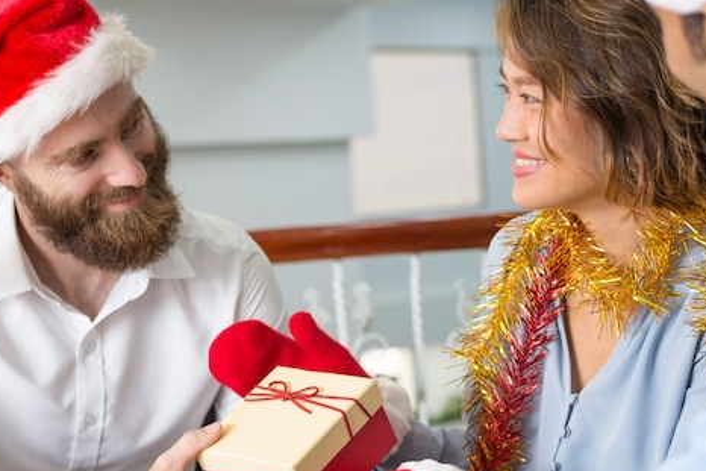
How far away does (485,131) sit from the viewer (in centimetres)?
1003

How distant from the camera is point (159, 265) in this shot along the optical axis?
1.64 m

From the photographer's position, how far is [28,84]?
59.7 inches

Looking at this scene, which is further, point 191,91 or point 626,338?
point 191,91

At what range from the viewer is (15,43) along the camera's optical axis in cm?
150

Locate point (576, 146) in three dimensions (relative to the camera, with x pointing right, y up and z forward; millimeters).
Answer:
(273, 109, 1289)

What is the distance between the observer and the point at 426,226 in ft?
7.17

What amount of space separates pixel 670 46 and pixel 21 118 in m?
1.02

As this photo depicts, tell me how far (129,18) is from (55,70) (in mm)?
5727

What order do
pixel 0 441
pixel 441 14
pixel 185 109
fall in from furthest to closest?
pixel 441 14, pixel 185 109, pixel 0 441

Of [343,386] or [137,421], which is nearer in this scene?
[343,386]

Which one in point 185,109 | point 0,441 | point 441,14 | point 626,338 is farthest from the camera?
point 441,14

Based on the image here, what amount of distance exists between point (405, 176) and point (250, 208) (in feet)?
7.54

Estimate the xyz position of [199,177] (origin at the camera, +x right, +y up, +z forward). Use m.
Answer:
(-1.10, 0.41, 7.64)

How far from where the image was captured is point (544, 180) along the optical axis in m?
1.29

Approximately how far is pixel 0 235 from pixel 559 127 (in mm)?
858

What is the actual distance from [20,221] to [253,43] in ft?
20.1

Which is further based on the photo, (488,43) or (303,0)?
(488,43)

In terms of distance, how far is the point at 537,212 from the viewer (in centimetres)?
150

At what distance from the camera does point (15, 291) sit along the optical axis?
5.12 ft

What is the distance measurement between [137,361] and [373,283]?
287 inches

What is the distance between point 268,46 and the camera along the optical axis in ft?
25.5

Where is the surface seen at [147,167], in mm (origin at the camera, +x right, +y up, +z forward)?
(-313, 104, 1626)
